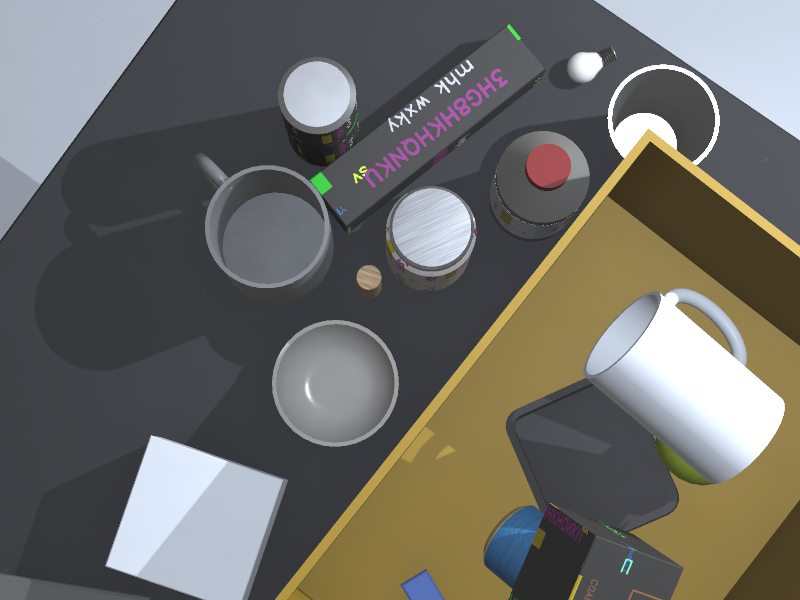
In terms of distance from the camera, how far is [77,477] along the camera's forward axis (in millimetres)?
1309

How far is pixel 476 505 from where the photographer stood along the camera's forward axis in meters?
1.306

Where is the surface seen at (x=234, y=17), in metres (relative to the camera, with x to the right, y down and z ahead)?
(-0.125, -0.213, 1.344)

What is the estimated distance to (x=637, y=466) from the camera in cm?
123.7

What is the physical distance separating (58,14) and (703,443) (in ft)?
3.872

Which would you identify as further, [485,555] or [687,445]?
[485,555]

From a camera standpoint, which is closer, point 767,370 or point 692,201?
point 692,201

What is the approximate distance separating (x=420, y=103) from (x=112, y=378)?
30.4cm

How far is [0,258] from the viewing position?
1.325 meters

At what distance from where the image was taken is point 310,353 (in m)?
1.311

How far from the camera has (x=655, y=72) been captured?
1249 mm

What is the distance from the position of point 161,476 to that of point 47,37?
94.2 centimetres

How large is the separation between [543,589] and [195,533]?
0.258 meters

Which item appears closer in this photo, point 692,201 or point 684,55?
point 692,201

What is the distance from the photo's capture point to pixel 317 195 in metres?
1.227

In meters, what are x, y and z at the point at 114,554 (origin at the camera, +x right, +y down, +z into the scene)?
(-0.198, 0.177, 1.237)

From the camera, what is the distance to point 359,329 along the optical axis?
1.292 meters
